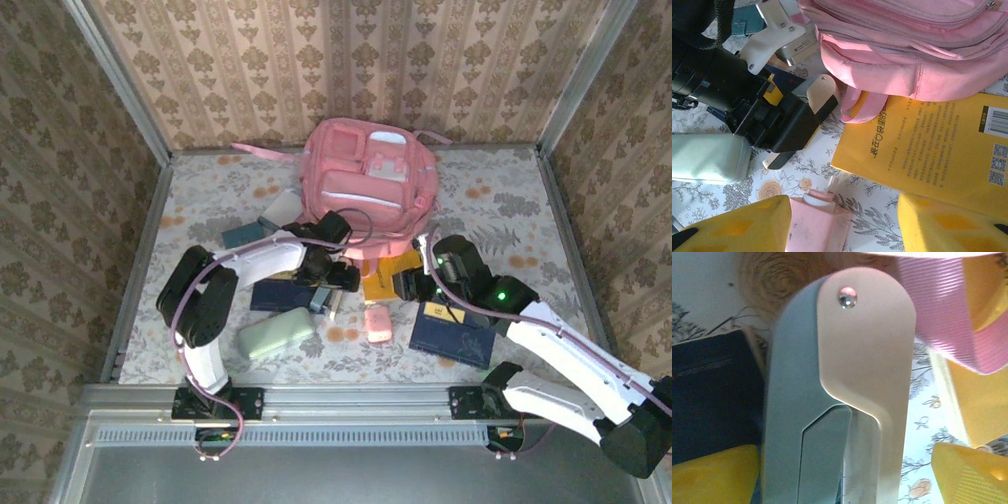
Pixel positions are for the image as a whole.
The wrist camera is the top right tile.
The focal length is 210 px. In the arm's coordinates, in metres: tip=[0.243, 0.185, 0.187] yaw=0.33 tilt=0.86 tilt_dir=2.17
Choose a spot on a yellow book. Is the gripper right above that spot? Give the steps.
Yellow book: pixel (934, 147)
Going straight down, the gripper lands at: (885, 206)
Offset right in the picture: about 0.064 m
Offset up in the picture: about 0.063 m
Picture right, in the arm's axes = (cos(yaw), sin(yaw)) = (cos(0.33), sin(0.33)) = (0.946, 0.324)
Picture up, in the arm's axes = (-sin(yaw), cos(yaw)) = (-0.324, 0.946)
Move = offset right * picture right + offset up * picture up = 0.064 * (0.946, 0.324) + 0.063 * (-0.324, 0.946) = (0.040, 0.080) m
New position = tip + move = (0.243, 0.185) + (0.040, 0.080) = (0.283, 0.265) m
Distance to move = sqrt(0.040^2 + 0.080^2) = 0.089 m
Lined up (within 0.02 m)? 0.089 >= 0.02, so no
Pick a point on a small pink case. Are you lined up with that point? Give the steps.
Small pink case: pixel (819, 223)
Going straight down, the gripper lands at: (885, 206)
Offset right in the picture: about -0.054 m
Offset up in the picture: about -0.014 m
Picture right, in the arm's axes = (cos(yaw), sin(yaw)) = (cos(0.33), sin(0.33)) = (0.946, 0.324)
Picture up, in the arm's axes = (-sin(yaw), cos(yaw)) = (-0.324, 0.946)
Move = offset right * picture right + offset up * picture up = -0.054 * (0.946, 0.324) + (-0.014) * (-0.324, 0.946) = (-0.047, -0.031) m
New position = tip + move = (0.243, 0.185) + (-0.047, -0.031) = (0.196, 0.154) m
Distance to move = sqrt((-0.047)^2 + (-0.031)^2) = 0.056 m
Lined up (within 0.02 m)? 0.056 >= 0.02, so no
